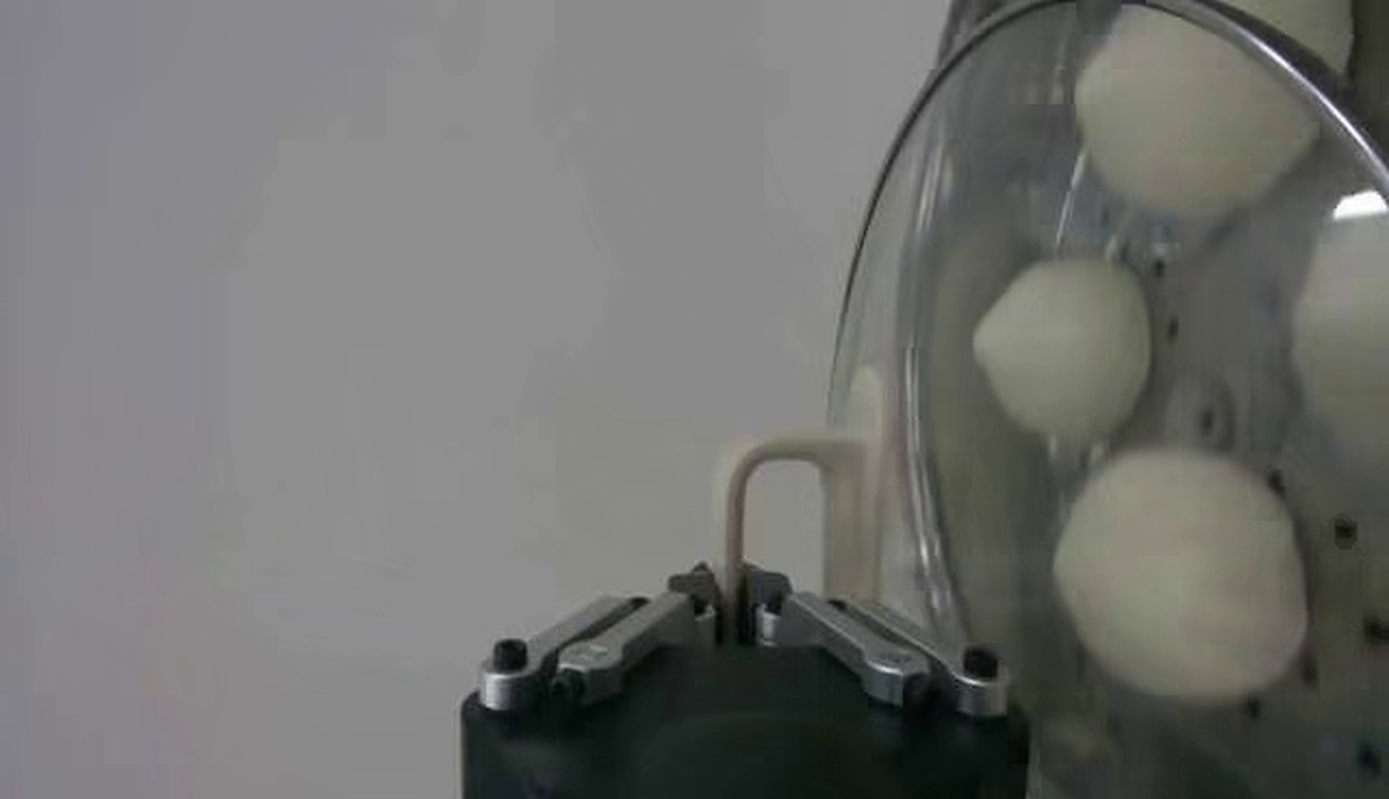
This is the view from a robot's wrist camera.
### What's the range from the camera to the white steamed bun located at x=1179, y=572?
Its depth is about 188 millimetres.

